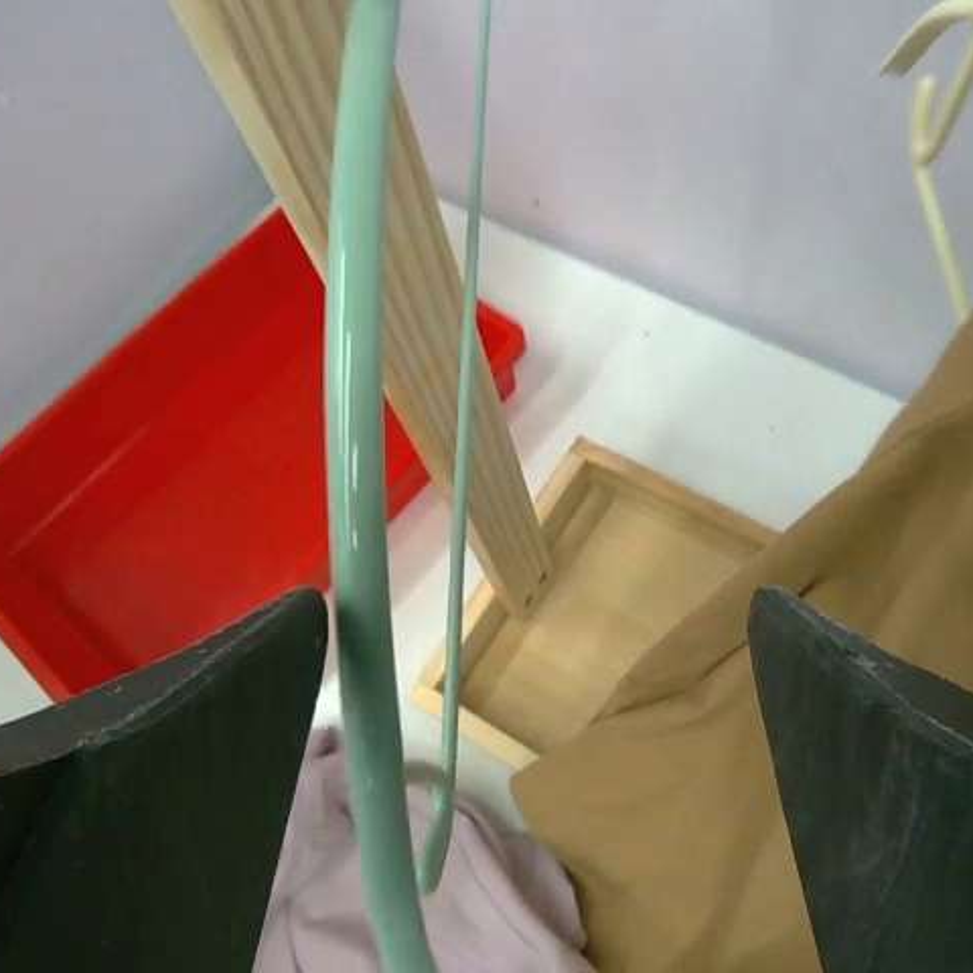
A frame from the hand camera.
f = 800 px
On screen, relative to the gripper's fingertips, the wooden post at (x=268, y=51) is higher.
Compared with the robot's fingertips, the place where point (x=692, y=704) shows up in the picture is lower.
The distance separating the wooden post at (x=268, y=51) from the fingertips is 5.7 in.
